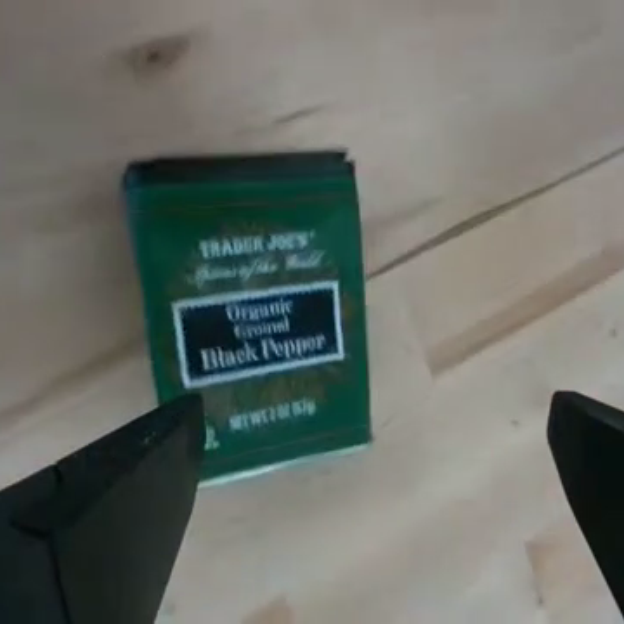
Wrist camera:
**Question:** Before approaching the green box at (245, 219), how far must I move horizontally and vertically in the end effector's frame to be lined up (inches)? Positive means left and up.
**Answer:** 1.2, 1.2

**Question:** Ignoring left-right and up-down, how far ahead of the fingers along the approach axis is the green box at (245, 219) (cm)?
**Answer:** 3.9

